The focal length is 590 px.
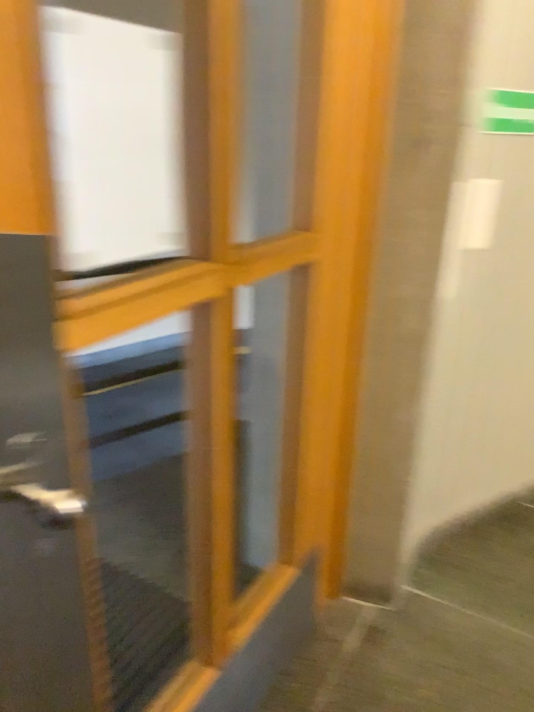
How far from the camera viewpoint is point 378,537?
6.01ft

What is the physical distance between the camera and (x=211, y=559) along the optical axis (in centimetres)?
121

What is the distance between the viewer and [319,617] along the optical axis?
6.05 ft

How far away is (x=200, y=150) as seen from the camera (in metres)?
0.92

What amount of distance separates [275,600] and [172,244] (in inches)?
40.3

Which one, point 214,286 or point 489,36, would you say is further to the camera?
point 489,36

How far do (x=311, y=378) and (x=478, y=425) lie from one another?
1.08 meters

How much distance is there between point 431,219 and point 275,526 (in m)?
1.05

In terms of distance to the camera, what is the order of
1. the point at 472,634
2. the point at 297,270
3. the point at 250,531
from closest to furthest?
the point at 297,270 → the point at 472,634 → the point at 250,531

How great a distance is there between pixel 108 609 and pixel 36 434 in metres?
1.33

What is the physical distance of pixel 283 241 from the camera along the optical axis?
3.96 ft

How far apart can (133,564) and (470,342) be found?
1.39 meters

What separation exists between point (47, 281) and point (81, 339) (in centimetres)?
9

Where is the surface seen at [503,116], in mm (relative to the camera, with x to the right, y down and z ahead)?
(697, -679, 1729)

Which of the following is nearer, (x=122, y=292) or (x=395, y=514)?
(x=122, y=292)

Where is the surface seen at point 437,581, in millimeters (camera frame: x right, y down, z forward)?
(584, 798, 2016)

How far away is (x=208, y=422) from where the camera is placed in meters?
1.08

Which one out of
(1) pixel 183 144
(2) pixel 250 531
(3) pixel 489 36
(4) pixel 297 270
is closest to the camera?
(1) pixel 183 144

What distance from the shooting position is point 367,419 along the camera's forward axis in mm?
1693

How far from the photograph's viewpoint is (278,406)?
174cm

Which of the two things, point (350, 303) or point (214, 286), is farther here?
point (350, 303)

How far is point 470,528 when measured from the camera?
90.5 inches

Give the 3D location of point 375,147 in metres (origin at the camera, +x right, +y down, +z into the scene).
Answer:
(0.27, -0.49, 1.44)
